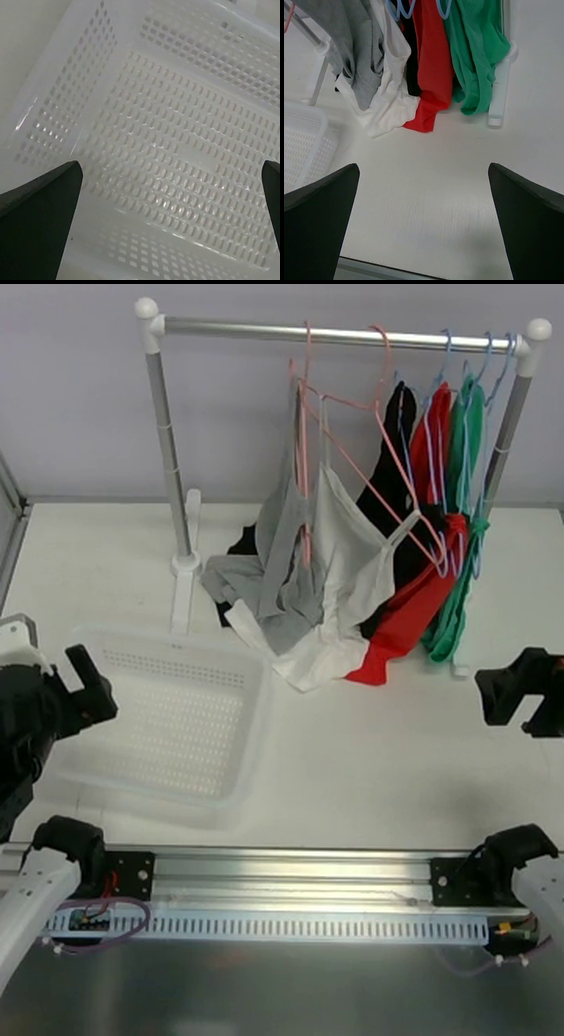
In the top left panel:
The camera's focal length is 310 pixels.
Measured against the claw, the perforated basket located at [76, 86] lies left.
